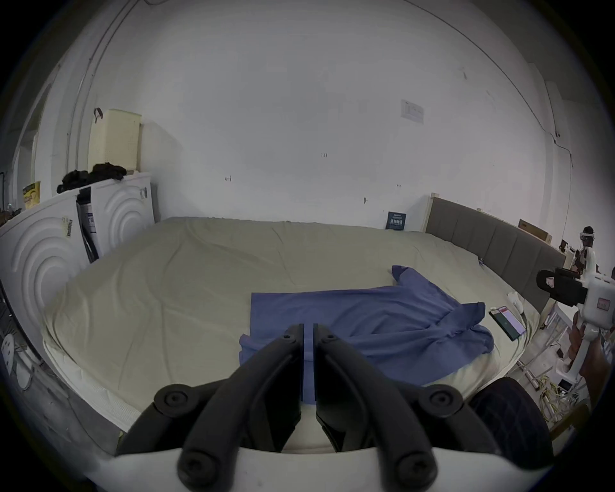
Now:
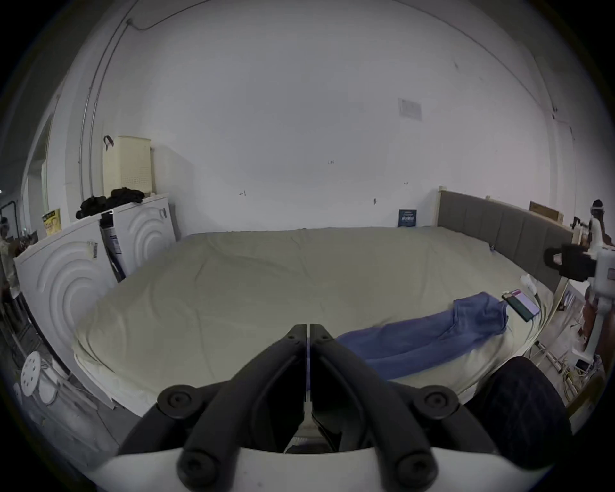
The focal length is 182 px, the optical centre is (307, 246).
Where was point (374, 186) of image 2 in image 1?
[365, 185]
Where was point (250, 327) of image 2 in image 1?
[217, 325]
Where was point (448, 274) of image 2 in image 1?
[436, 284]
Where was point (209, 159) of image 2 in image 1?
[197, 140]
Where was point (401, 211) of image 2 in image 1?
[390, 214]
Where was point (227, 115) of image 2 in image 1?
[222, 97]
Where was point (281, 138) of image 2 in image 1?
[275, 125]
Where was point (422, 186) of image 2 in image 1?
[414, 191]
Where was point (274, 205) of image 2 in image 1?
[259, 194]
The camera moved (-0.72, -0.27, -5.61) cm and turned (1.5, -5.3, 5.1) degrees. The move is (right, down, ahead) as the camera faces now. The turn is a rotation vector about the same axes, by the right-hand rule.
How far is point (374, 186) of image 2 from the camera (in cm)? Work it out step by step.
Same point in image 1: (365, 185)
Lens distortion: small
Without the rotation = (365, 185) rotated by (-1.5, 5.3, -5.1) degrees = (378, 183)
Disparity in x = 378 − 374 = 4 px, too small to triangulate
Depth ≈ 127.1 cm
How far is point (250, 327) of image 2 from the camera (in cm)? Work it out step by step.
Same point in image 1: (217, 325)
Lens distortion: too large to triangulate
Depth ≈ 42.2 cm
